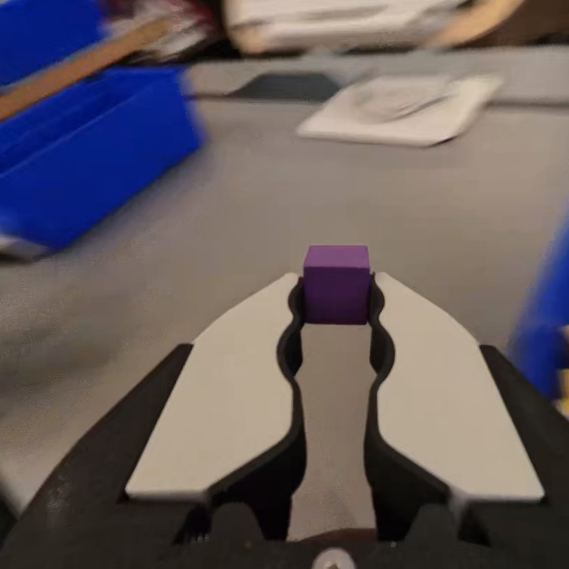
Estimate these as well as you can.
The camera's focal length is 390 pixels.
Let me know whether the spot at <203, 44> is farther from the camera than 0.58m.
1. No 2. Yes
2.
